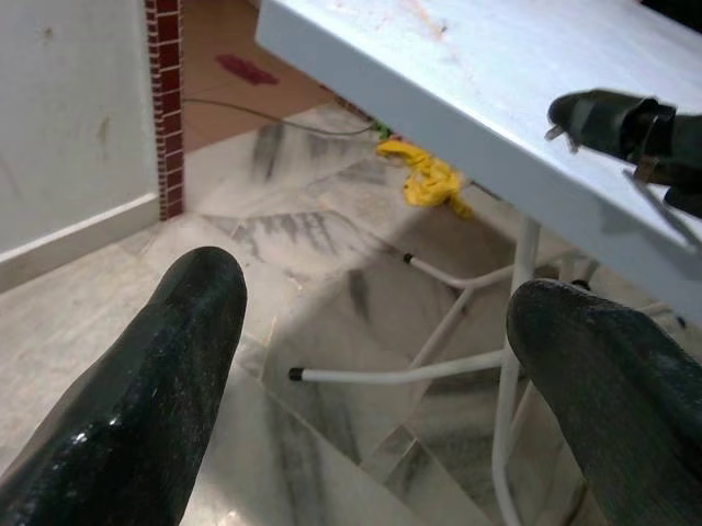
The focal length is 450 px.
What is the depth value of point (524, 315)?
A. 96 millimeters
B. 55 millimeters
A. 96 millimeters
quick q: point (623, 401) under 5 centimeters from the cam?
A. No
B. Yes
A. No
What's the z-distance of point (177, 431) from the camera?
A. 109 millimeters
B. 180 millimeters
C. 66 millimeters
C. 66 millimeters
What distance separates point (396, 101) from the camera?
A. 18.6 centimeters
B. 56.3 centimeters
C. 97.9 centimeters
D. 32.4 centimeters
D. 32.4 centimeters
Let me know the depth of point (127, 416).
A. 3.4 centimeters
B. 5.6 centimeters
B. 5.6 centimeters
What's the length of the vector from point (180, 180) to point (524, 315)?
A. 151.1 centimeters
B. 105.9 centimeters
B. 105.9 centimeters
